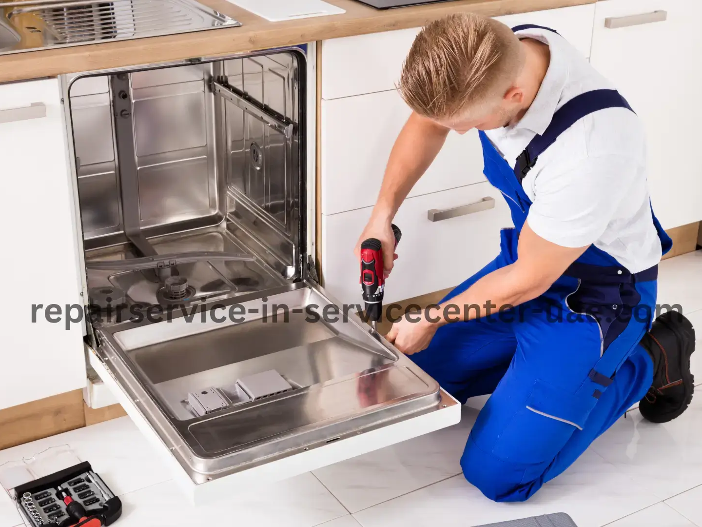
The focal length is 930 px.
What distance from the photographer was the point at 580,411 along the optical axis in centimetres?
177

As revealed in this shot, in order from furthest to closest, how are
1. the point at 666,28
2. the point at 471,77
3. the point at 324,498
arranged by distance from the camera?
the point at 666,28 > the point at 324,498 > the point at 471,77

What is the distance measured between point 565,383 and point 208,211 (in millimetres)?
1059

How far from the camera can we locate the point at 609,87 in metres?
1.60

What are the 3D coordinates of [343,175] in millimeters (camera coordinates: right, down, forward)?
(-15, -182, 1930)

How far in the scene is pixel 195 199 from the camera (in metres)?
2.37

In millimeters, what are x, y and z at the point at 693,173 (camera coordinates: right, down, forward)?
(939, -245, 2555)

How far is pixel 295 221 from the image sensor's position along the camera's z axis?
6.62ft

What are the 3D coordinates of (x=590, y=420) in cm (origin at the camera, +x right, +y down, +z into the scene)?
(47, 31, 184)

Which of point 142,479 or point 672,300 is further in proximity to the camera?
point 672,300

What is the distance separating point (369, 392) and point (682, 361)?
0.75m

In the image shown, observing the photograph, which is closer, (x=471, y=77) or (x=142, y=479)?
(x=471, y=77)

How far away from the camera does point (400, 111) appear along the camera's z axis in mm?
1946

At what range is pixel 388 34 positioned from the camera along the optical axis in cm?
185

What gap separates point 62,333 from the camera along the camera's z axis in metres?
1.75

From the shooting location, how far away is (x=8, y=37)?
1.85 m

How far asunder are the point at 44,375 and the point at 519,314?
0.94 meters

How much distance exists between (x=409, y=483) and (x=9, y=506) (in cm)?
76

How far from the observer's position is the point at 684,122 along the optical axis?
2.45 metres

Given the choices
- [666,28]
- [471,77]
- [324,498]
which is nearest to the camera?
[471,77]

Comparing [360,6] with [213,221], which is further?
[213,221]

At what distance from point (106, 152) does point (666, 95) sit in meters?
1.40

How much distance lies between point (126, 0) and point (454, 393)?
3.53ft
